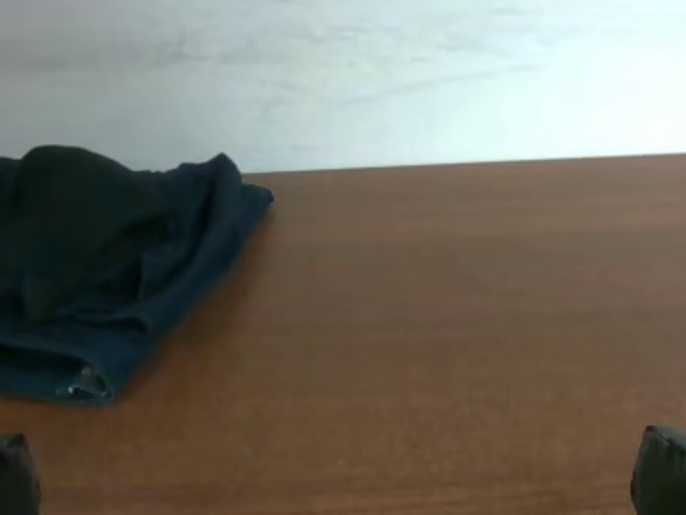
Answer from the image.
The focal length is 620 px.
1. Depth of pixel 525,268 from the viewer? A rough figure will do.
Around 0.45 metres
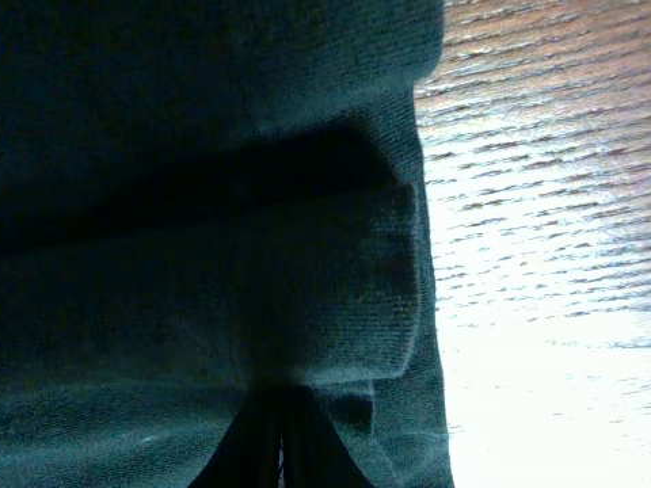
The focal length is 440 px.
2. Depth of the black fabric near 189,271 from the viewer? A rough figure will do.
Around 0.08 metres
